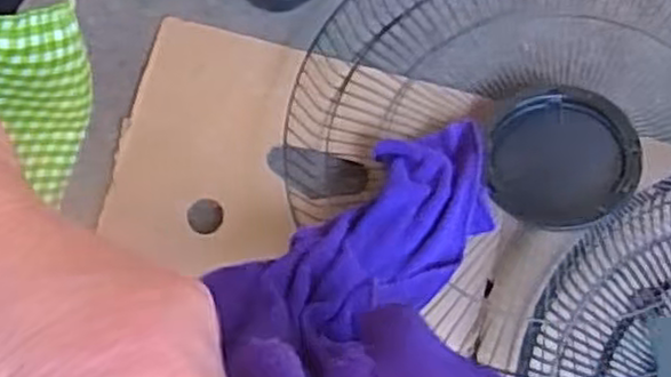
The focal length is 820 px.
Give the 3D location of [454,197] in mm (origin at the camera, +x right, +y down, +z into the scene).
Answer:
(88, 6, 606)

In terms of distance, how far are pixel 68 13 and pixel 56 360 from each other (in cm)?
29.3

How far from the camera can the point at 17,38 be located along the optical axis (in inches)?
14.78

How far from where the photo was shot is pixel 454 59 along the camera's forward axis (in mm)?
693

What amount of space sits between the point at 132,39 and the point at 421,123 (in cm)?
24.7

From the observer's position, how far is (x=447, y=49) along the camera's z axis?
2.278ft

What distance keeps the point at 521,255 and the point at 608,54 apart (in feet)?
0.620

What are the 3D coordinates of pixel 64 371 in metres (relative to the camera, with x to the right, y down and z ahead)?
(-0.053, 0.036, 0.161)

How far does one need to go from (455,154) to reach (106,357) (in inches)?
19.35

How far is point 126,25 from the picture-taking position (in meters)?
0.678

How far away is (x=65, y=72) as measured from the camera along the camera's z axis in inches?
16.64

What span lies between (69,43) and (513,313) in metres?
0.395

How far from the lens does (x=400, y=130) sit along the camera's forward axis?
2.170ft

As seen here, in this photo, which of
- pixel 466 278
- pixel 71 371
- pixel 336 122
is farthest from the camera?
pixel 336 122

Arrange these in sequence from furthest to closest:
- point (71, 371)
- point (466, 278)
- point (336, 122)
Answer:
point (336, 122), point (466, 278), point (71, 371)

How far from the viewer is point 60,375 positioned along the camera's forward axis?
0.161 m

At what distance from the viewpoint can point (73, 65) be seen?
428 millimetres

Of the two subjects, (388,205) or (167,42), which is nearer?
(388,205)

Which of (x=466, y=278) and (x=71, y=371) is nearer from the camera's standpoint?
(x=71, y=371)

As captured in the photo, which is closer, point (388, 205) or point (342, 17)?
point (388, 205)

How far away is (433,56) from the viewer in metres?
0.693

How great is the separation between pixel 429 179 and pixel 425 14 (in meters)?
0.169

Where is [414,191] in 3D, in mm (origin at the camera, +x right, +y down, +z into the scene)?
(58, 2, 604)
